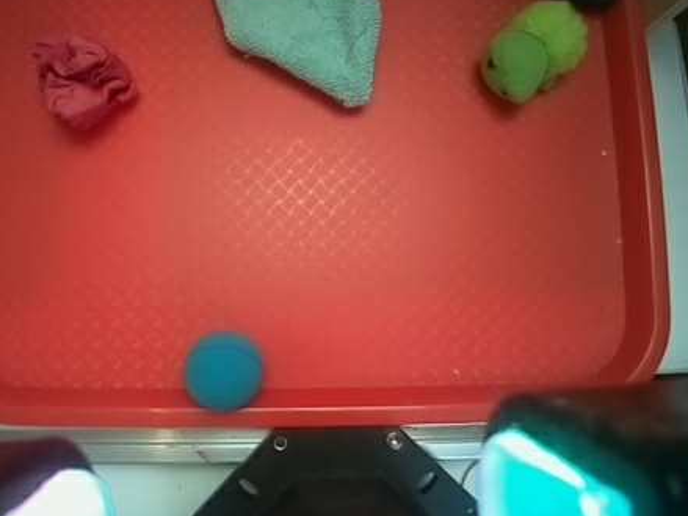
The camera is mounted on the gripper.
> Quick one: point x=560, y=115 or the ball at x=224, y=370, which is farther out from the camera?
Point x=560, y=115
> i need the depth for point x=469, y=94
30.2 centimeters
> Camera-to-point x=165, y=369 range?
26.8 centimeters
> Estimate the distance that separates the ball at x=224, y=370 and point x=527, y=145.
20.8 centimeters
